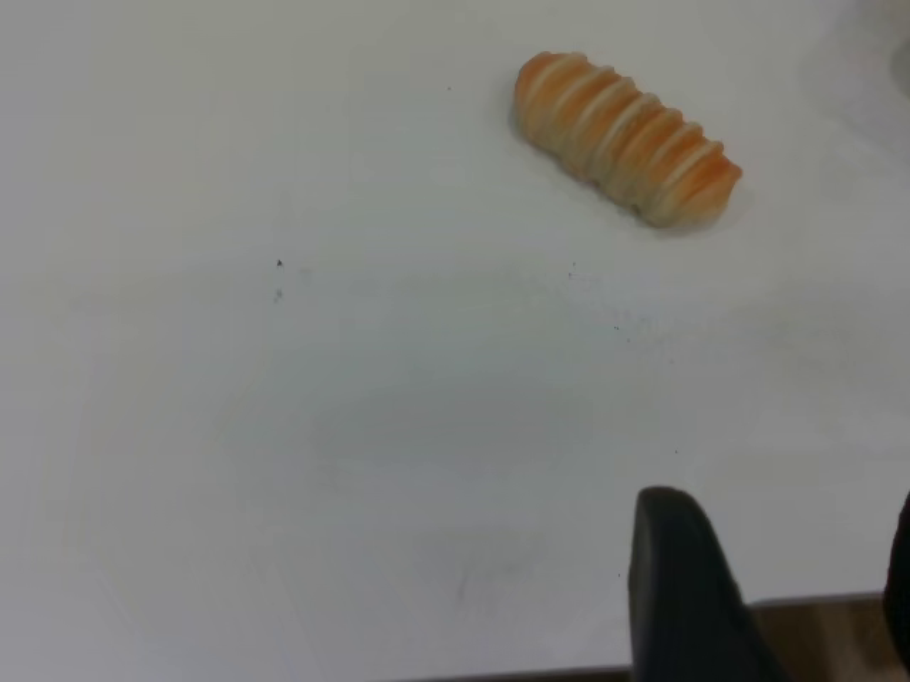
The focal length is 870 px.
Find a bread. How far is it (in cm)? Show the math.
Location: (630, 145)
Edges: (520, 71), (722, 209)
Apparent size = √((722 − 520)² + (209 − 71)²) = 245 px
Actual size ≈ 14.6 cm
Distance from the camera = focal length × actual size / apparent size = 870 × 14.6 / 245 = 51.8 cm
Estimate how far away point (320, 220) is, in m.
0.511
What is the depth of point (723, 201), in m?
0.491
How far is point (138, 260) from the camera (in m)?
0.497
